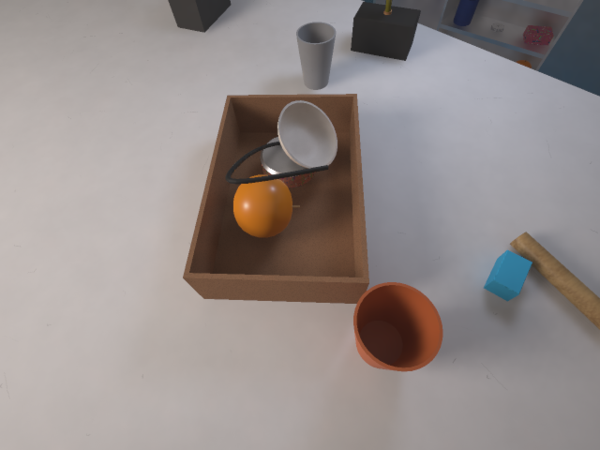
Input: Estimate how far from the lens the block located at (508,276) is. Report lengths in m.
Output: About 0.378 m
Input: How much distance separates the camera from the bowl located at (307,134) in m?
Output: About 0.473 m
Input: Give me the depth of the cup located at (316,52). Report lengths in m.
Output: About 0.536 m
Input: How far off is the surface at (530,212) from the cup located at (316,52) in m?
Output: About 0.412 m
